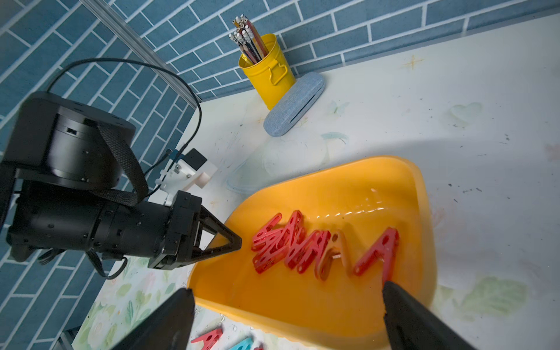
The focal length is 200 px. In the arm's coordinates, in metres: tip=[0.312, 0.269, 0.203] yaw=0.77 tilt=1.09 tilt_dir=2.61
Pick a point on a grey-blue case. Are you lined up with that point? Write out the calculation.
Grey-blue case: pixel (294, 106)
Going straight down, the gripper lands at: (357, 307)
Gap right in the image ≈ -0.054 m
Gap up in the image ≈ 0.331 m
Image right, in the arm's axes = (cos(yaw), sin(yaw)) = (cos(0.77), sin(0.77)) = (0.718, 0.696)
Image up, in the arm's axes = (-sin(yaw), cos(yaw)) = (-0.696, 0.718)
Move = gap right × image right + gap up × image up = -0.054 × (0.718, 0.696) + 0.331 × (-0.696, 0.718) = (-0.269, 0.200) m
Target = tip + move = (0.312, 0.269) + (-0.269, 0.200) = (0.043, 0.469) m
Distance to move = √((-0.269)² + 0.200²) = 0.335 m
Lined up (within 0.02 m)? 0.335 ≥ 0.02, so no
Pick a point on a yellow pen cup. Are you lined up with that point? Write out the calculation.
Yellow pen cup: pixel (269, 76)
Going straight down, the gripper lands at: (357, 307)
Gap right in the image ≈ -0.084 m
Gap up in the image ≈ 0.376 m
Image right, in the arm's axes = (cos(yaw), sin(yaw)) = (cos(0.77), sin(0.77)) = (0.718, 0.696)
Image up, in the arm's axes = (-sin(yaw), cos(yaw)) = (-0.696, 0.718)
Move = gap right × image right + gap up × image up = -0.084 × (0.718, 0.696) + 0.376 × (-0.696, 0.718) = (-0.322, 0.212) m
Target = tip + move = (0.312, 0.269) + (-0.322, 0.212) = (-0.010, 0.481) m
Distance to move = √((-0.322)² + 0.212²) = 0.386 m
Lined up (within 0.02 m)? 0.386 ≥ 0.02, so no
